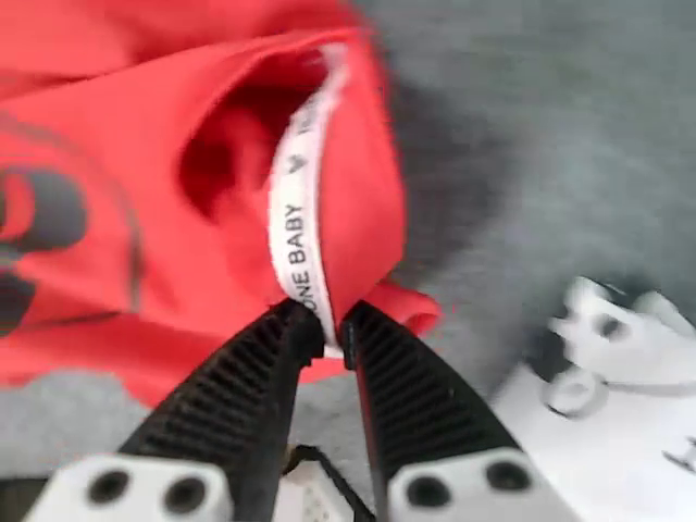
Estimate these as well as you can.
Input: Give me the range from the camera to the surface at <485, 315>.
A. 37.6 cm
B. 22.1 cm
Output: B. 22.1 cm
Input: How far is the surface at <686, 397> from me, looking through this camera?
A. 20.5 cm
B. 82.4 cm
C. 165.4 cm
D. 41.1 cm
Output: A. 20.5 cm
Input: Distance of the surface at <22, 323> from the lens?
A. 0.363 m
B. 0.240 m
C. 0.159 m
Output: B. 0.240 m
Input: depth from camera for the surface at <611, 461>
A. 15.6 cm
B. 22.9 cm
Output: B. 22.9 cm
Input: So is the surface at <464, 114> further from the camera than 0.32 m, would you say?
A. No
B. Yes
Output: A. No
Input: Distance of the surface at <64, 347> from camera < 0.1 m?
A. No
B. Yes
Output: A. No
